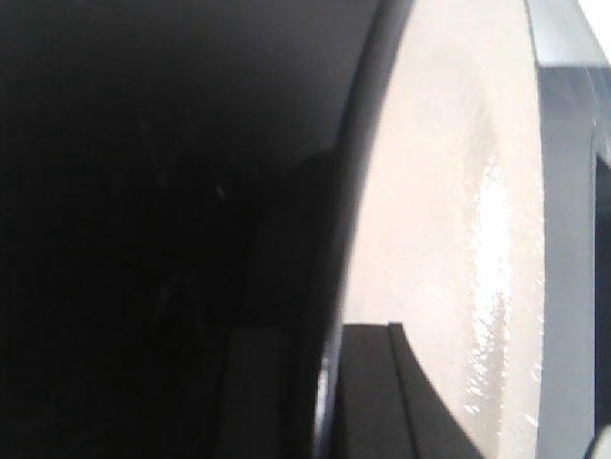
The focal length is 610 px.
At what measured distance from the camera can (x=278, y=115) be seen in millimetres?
176

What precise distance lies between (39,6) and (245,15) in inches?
2.49

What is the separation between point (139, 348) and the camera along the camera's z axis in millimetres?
137

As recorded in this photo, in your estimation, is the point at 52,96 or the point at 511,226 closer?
the point at 52,96

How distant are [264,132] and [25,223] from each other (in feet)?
0.239

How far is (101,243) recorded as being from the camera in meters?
0.130

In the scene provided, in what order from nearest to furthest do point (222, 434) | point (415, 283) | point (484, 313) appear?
1. point (222, 434)
2. point (415, 283)
3. point (484, 313)

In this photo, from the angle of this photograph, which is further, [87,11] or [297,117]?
[297,117]

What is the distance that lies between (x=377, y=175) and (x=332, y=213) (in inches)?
3.10

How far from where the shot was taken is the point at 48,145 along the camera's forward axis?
4.71 inches

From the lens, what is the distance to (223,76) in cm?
15.9

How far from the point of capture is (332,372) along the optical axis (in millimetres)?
85

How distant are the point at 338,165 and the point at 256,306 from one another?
56 millimetres

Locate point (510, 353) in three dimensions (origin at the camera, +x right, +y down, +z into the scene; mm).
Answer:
(82, 49, 248)

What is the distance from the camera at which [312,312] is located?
8.5 centimetres

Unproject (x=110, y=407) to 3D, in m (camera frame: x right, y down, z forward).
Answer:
(-0.041, 0.037, 0.131)

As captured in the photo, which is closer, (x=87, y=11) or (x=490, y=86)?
(x=87, y=11)

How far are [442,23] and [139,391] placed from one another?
11.0 centimetres

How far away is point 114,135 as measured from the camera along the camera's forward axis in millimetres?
131

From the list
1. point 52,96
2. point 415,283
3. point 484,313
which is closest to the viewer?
point 52,96

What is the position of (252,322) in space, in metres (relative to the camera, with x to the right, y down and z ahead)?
(-0.011, 0.020, 0.131)

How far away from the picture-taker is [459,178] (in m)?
0.204

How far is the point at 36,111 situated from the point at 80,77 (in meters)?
0.012
